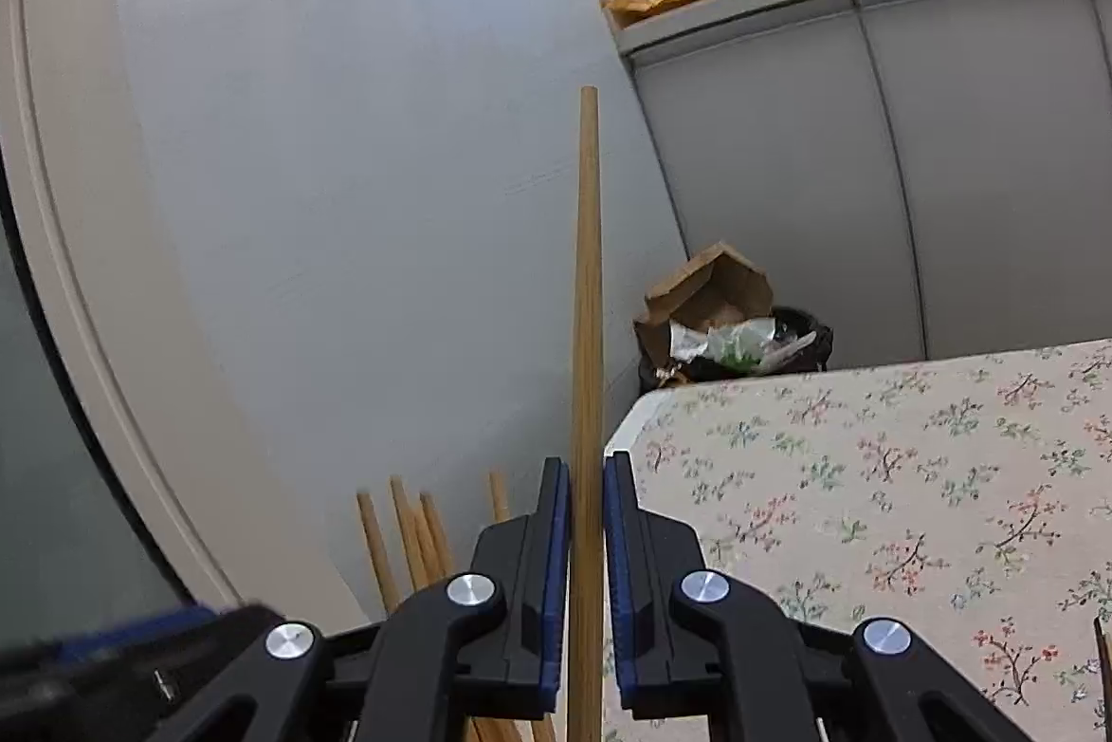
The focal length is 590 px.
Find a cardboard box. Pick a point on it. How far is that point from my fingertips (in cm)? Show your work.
Where the fingertips would meet: at (593, 494), depth ≈ 12.9 cm
Cardboard box: at (718, 288), depth ≈ 88.8 cm
Forward = object depth - fingertip depth = 88.8 - 12.9 = 75.9 cm
Right of the fingertips ≈ 19.9 cm
Down from the fingertips ≈ -10.5 cm
Total distance = sqrt(forward^2 + right^2 + down^2) = sqrt(75.9^2 + 19.9^2 + (-10.5)^2) = 79.2 cm
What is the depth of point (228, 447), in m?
0.246
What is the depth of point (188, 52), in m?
0.341
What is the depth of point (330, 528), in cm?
43.0
